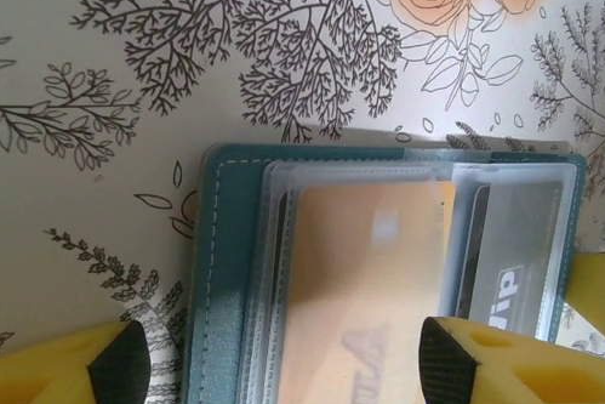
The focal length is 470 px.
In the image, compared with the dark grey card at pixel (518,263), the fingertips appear lower.
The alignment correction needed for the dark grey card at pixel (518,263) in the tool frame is 78 mm to the right and 23 mm down.
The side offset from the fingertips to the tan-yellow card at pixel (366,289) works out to 20 mm to the right.
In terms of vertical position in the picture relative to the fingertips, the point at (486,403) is further down.
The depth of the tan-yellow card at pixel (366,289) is 112 mm.
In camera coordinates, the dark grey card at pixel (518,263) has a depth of 153 mm.
